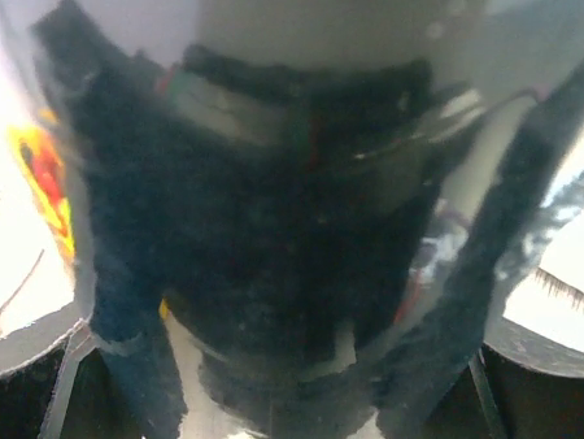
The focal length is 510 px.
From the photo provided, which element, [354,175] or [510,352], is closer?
[354,175]

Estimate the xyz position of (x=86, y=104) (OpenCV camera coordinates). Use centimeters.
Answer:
(-2.0, -1.1, 4.8)

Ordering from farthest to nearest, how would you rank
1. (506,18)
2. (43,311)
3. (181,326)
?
(43,311), (181,326), (506,18)

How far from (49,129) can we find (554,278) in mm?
294

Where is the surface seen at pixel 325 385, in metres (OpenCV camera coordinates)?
(0.005, 0.023, 0.070)

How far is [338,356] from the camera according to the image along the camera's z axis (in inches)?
2.62

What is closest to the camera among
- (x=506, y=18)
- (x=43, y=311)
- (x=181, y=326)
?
(x=506, y=18)

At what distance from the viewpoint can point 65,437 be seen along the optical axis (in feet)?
0.263

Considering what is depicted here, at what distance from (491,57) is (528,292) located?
0.900 ft

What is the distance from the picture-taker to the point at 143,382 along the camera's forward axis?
0.081 meters

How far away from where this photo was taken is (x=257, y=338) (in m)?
0.063

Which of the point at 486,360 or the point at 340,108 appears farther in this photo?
the point at 486,360

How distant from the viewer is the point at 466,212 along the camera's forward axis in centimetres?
5.4

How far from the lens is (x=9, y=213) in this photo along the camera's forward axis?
401 mm

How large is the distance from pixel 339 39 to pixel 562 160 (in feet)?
0.092

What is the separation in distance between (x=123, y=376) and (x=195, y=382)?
18 mm

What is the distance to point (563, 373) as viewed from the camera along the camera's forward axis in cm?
6.6

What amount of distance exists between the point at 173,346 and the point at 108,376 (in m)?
0.037

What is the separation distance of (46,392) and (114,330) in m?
0.014

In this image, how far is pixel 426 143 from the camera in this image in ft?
0.158

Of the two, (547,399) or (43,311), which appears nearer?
(547,399)

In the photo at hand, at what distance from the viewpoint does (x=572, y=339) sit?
271 millimetres

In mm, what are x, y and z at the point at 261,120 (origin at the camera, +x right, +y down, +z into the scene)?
(-3, -9, 46)
